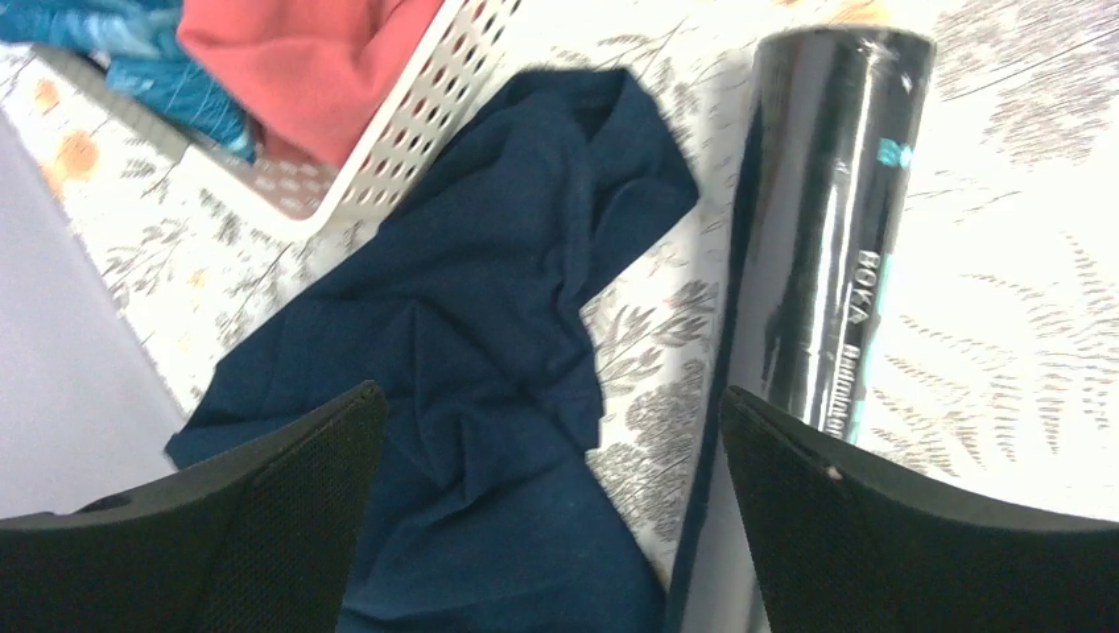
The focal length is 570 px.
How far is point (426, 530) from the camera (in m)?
0.286
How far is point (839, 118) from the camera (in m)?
0.203
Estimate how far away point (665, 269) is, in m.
0.280
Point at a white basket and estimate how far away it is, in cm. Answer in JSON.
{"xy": [293, 198], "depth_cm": 23.0}
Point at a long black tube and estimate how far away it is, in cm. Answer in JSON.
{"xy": [841, 89], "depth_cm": 20.2}
